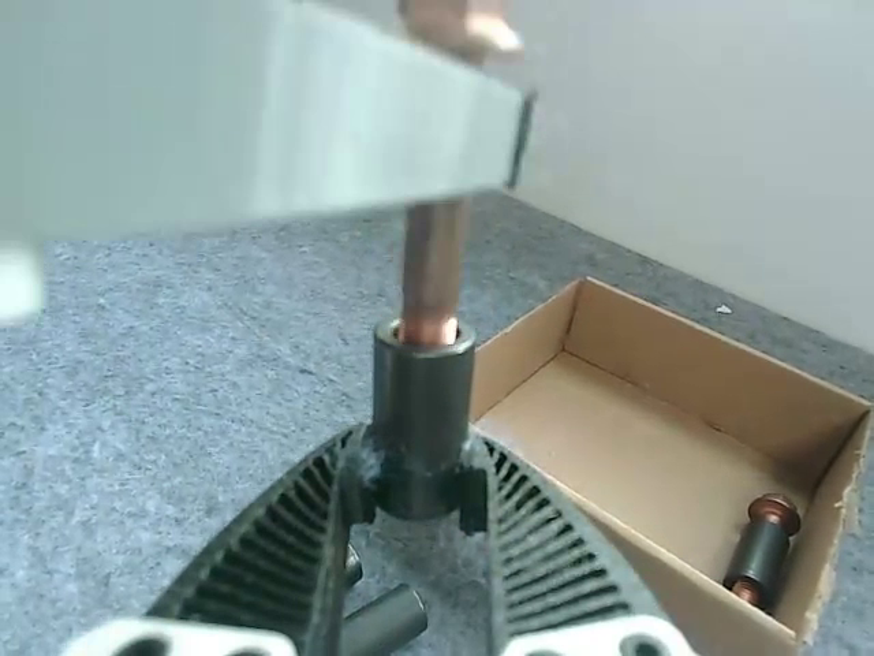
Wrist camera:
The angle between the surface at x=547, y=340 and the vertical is 1°.
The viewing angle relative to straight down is 56°.
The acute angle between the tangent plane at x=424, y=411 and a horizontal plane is 79°.
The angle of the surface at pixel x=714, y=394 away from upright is 0°.
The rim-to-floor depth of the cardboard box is 5 cm.
